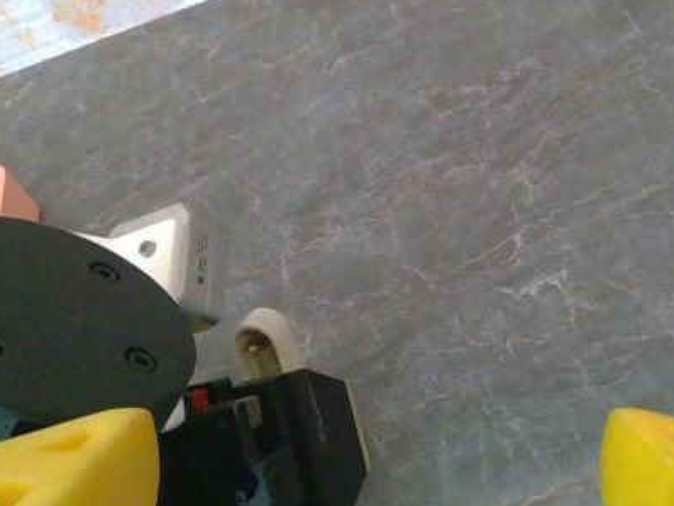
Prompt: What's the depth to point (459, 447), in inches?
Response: 11.7 inches

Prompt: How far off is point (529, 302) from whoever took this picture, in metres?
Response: 0.318 metres

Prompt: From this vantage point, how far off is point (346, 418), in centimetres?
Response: 26.1 centimetres

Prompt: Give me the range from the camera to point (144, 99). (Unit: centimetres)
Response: 56.6 centimetres

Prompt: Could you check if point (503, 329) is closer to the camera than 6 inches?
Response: no

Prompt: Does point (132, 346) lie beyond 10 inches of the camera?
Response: no

